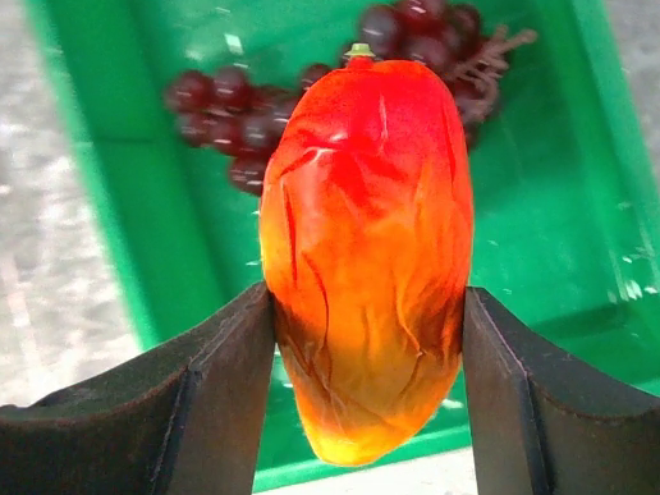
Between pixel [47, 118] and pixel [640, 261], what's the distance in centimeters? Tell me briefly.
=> Looks like 34.0 cm.
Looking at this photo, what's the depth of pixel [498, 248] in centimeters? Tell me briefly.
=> Roughly 28.7 cm.
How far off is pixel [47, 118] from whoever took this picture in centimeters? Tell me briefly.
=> Roughly 35.4 cm.
